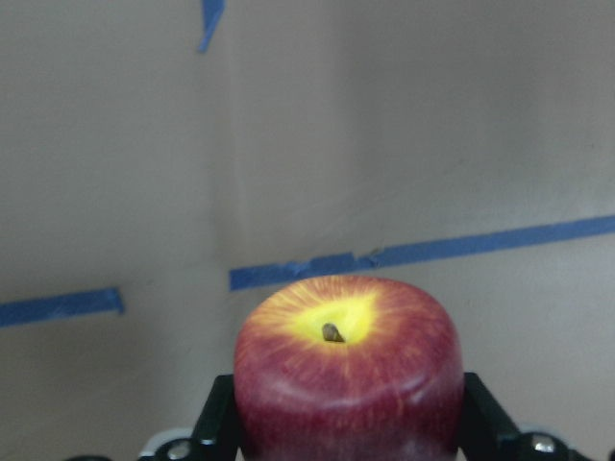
<question>Which of pixel <197, 396> and pixel <544, 302> is at the front, depth-wise?
(a) pixel <544, 302>
(b) pixel <197, 396></question>
<answer>b</answer>
<question>In this picture, how far from the camera is pixel <569, 48>?
(a) 147 millimetres
(b) 94 millimetres
(c) 362 millimetres
(d) 231 millimetres</question>
<answer>d</answer>
<question>Give me the range from the camera to pixel <69, 129>.
(a) 726 millimetres
(b) 186 millimetres
(c) 367 millimetres
(d) 94 millimetres</question>
<answer>b</answer>
